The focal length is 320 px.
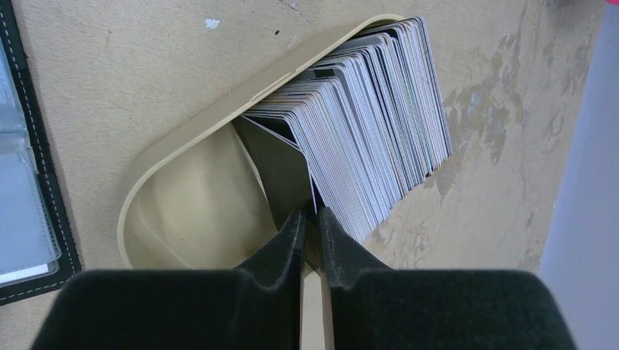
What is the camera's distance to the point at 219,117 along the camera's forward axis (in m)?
0.13

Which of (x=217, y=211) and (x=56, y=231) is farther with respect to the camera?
(x=217, y=211)

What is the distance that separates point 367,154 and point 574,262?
0.51 m

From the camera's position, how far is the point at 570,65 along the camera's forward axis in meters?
0.36

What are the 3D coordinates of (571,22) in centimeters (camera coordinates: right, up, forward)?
(27.8, 17.2, 34.1)

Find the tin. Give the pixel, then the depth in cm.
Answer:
[190, 211], 17.7 cm

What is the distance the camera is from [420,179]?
0.598ft

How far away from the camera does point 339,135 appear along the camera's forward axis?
14.4 centimetres

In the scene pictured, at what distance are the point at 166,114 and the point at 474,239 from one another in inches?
13.35

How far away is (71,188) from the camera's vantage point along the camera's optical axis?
0.475 ft

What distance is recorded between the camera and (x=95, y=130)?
0.472ft

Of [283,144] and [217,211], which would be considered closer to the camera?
[283,144]

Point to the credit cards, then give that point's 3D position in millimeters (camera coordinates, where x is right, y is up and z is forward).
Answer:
(379, 124), at (32, 27, 155)

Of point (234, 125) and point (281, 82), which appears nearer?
point (281, 82)

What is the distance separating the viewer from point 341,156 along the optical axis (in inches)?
5.85

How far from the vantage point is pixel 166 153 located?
0.413ft

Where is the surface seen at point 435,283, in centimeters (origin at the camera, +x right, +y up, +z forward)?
(1.3, -1.1, 3.3)

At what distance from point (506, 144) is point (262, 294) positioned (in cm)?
36.7

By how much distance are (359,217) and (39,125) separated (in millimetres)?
149
